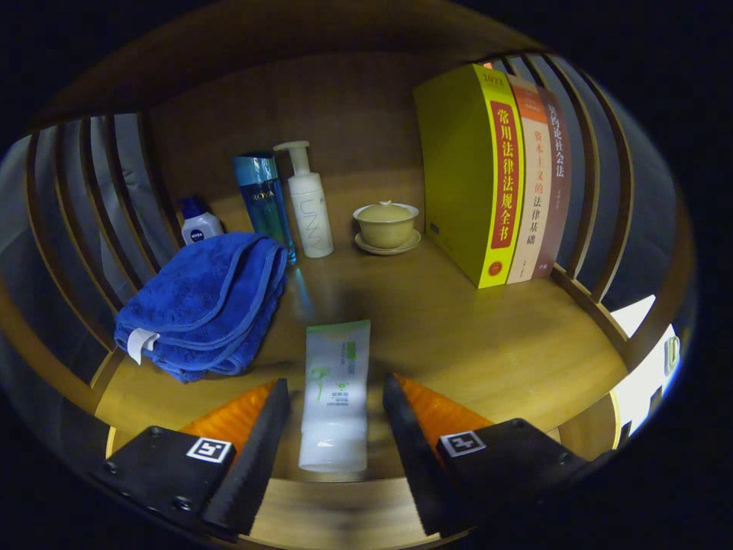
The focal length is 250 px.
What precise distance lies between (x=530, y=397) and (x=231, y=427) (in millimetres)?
198

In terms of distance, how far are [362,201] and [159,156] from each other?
346mm

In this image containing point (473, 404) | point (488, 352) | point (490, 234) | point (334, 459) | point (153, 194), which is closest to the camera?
point (334, 459)

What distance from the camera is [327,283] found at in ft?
0.961

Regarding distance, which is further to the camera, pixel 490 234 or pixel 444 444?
pixel 490 234

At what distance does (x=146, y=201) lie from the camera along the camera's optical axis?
0.802 feet

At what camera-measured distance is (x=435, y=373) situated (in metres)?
0.174

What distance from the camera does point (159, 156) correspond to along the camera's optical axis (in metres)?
0.250

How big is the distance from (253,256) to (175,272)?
0.293 feet

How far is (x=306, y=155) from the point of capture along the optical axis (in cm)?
28.5

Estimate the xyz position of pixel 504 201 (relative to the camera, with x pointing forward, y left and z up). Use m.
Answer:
(0.199, -0.131, 0.079)

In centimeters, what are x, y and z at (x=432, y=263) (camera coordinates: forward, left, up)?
(31.4, -8.5, 1.8)

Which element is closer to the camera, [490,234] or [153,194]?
[490,234]

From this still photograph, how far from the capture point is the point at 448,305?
0.792 ft

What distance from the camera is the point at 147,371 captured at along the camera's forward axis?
167 mm

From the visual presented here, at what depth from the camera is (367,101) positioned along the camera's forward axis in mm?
265

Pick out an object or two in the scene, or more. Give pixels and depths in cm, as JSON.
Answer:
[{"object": "yellow thick book", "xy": [472, 172], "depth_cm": 21.6}, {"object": "deep blue folded terry towel", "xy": [207, 304], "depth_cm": 17.7}, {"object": "brown wooden countertop", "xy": [487, 336], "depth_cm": 20.0}]

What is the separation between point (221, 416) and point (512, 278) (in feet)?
0.992
